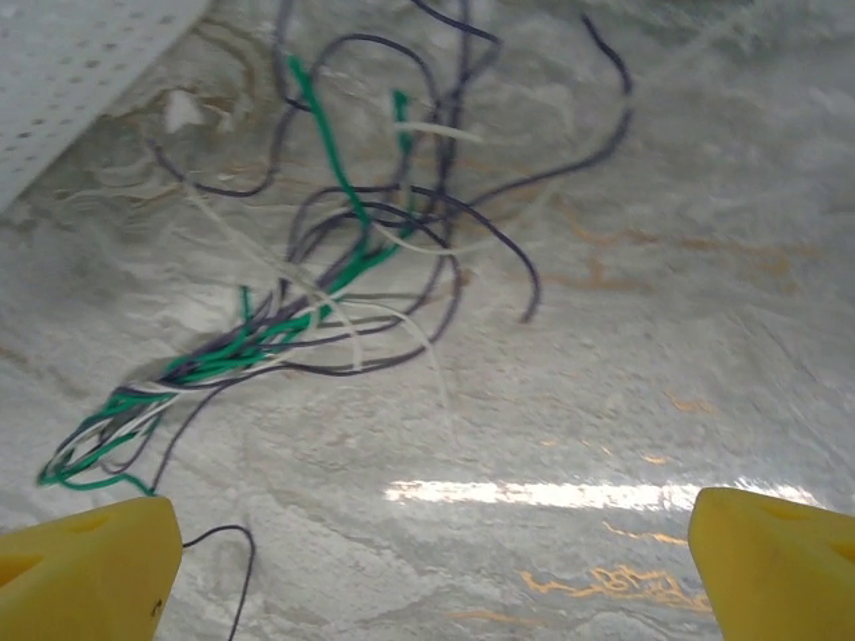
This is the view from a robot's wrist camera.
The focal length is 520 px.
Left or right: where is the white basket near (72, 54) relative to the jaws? left
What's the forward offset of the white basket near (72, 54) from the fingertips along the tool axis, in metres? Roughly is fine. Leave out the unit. 0.14
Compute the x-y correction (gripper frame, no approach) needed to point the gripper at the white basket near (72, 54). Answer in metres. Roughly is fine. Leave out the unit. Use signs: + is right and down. (-0.13, -0.08)
